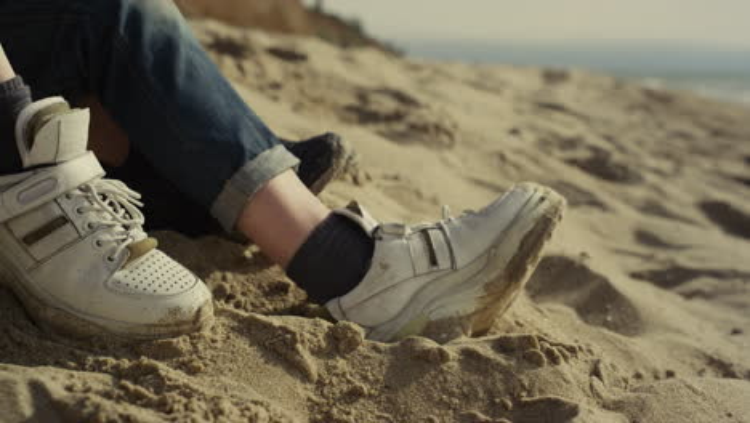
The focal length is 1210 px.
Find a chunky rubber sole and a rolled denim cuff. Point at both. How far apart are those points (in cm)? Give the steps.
Chunky rubber sole: at (483, 277), depth ~ 133.6 cm
Rolled denim cuff: at (250, 185), depth ~ 128.2 cm
Gap across the image ~ 27.2 cm
Depth gap = 133.6 - 128.2 = 5.4 cm
Total distance = sqrt(gap across the image**2 + depth gap**2) = sqrt(27.2**2 + 5.4**2) = 27.7 cm
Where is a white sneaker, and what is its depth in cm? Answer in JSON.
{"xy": [451, 266], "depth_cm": 133.4}
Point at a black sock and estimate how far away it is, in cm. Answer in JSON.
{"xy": [332, 258], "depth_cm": 132.0}
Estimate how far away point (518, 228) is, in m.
1.343
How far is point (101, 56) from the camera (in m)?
1.281
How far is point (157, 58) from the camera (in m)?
1.275
